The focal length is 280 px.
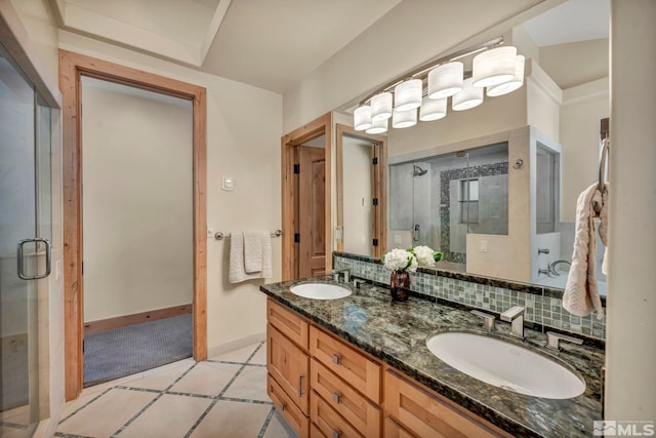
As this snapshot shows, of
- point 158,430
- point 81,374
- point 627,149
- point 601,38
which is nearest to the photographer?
point 627,149

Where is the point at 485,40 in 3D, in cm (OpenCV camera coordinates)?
(71, -80, 126)

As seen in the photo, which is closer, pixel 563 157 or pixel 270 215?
pixel 563 157

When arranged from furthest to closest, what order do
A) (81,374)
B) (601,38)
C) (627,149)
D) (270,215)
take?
(270,215)
(81,374)
(601,38)
(627,149)

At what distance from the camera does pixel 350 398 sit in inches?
43.5

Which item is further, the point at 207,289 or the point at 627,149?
the point at 207,289

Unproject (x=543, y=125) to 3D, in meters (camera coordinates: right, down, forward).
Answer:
(0.85, -0.37, 1.10)

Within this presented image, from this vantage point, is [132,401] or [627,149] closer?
[627,149]

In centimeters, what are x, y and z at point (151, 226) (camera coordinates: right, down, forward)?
(-205, 8, 325)

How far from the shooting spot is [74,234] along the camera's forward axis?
1.88 m

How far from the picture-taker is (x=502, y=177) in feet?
4.00

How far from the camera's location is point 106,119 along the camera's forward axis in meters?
2.94

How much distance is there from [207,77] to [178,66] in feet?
0.74

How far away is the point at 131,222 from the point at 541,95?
3.69 metres

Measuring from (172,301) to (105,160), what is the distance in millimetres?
1729

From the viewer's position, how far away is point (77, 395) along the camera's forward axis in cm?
193

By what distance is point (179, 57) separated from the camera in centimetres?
223

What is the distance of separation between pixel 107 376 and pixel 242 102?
2.53 m

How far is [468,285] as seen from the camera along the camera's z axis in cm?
130

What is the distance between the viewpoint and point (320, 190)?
3.01 metres

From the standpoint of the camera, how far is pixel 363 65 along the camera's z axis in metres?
1.89

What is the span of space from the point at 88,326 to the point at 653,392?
12.8 ft

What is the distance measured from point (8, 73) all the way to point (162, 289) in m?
2.54
